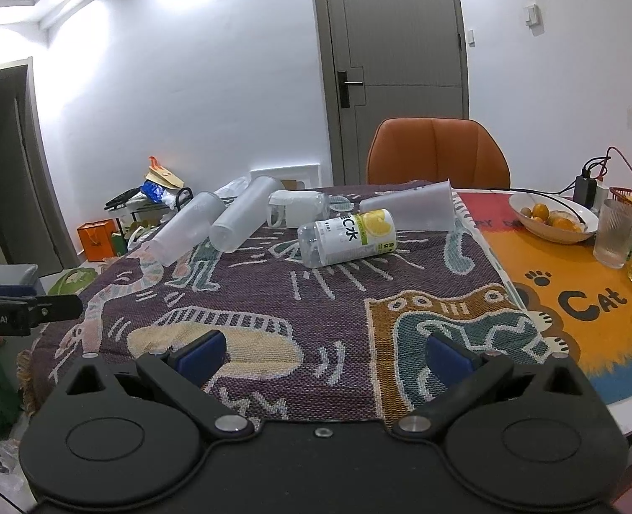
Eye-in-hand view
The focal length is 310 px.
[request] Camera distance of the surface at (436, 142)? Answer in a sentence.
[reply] The distance between the camera and the surface at (436, 142) comes out to 0.909 metres.
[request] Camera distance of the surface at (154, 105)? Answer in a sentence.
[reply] The distance between the camera and the surface at (154, 105) comes out to 1.776 metres.
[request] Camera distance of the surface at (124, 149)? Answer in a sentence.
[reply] The distance between the camera and the surface at (124, 149) comes out to 1.942 metres.
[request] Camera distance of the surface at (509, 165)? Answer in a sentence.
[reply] The distance between the camera and the surface at (509, 165) comes out to 1.215 metres.
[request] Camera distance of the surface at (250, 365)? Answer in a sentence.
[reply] The distance between the camera and the surface at (250, 365) comes out to 0.284 metres.
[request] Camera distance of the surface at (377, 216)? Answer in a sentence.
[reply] The distance between the camera and the surface at (377, 216) comes out to 0.411 metres.
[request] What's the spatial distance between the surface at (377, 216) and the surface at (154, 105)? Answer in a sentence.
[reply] Between the surface at (377, 216) and the surface at (154, 105), the distance is 2.074 metres.
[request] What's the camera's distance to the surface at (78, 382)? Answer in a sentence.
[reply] The surface at (78, 382) lies at roughly 0.063 metres from the camera.
